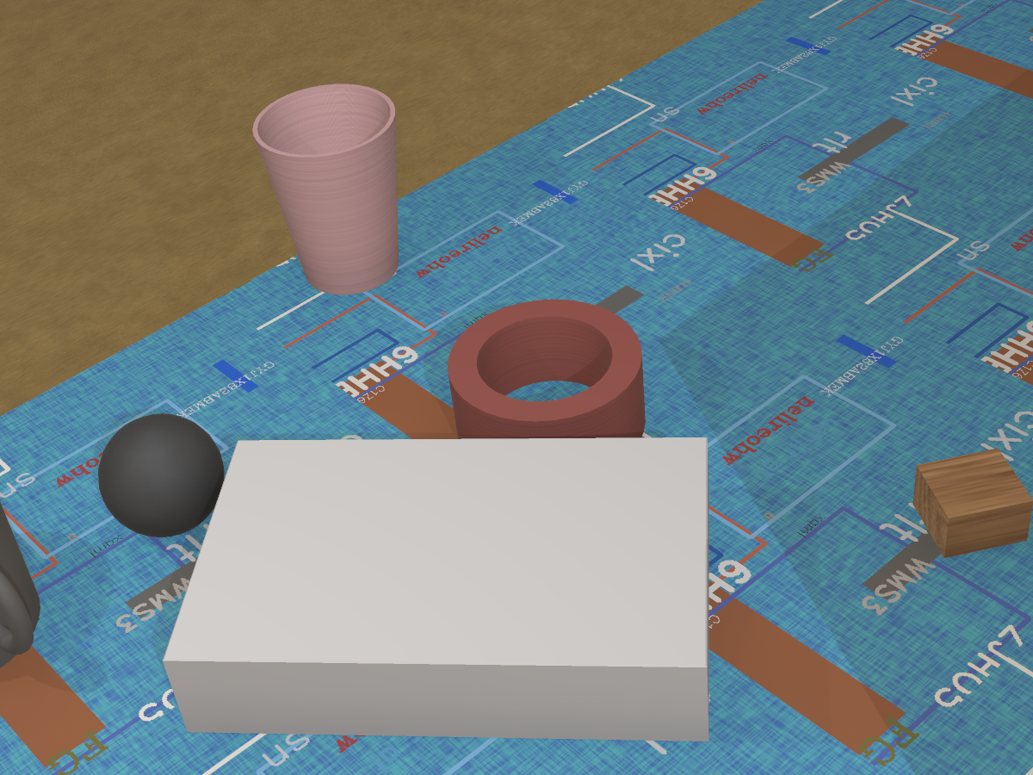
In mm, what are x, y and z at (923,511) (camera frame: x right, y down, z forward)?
(211, 65, 828)

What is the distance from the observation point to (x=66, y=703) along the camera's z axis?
788 mm

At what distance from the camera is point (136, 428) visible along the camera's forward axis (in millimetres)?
845

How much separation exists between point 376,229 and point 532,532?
0.305 metres

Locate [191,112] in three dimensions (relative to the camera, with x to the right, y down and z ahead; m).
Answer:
(-0.638, -0.540, 3.134)

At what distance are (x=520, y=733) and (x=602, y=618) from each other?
0.225 feet

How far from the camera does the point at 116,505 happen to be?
840mm

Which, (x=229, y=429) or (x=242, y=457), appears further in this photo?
(x=229, y=429)

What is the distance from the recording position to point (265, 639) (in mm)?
737

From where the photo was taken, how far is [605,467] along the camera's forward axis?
80.7 cm

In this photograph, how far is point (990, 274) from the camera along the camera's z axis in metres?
0.990

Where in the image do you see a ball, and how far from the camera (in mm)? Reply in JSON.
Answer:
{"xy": [161, 475], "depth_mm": 831}

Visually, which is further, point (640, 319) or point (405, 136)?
point (405, 136)

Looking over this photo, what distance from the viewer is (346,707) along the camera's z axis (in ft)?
2.438

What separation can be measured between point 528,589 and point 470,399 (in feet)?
0.499

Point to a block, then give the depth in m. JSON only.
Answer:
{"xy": [972, 503], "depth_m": 0.799}

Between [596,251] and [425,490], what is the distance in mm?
298

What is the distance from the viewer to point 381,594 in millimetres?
753

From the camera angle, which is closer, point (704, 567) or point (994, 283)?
point (704, 567)
